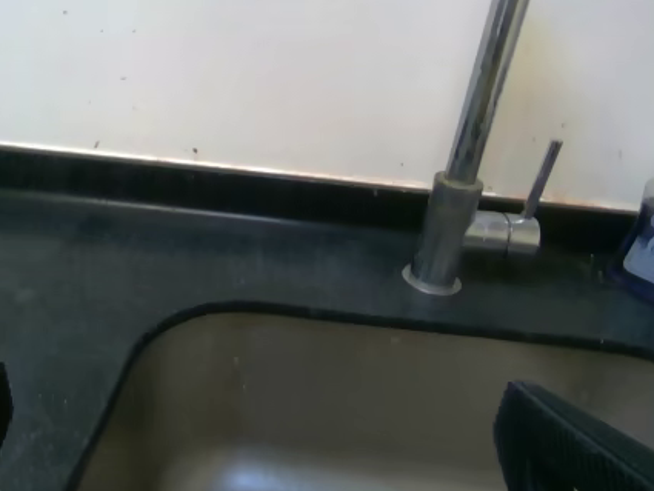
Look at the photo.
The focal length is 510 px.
Tell me the sideways offset of the faucet at (487, 108) relative to the end effector. Tell me briefly.
Roughly 156 mm right.
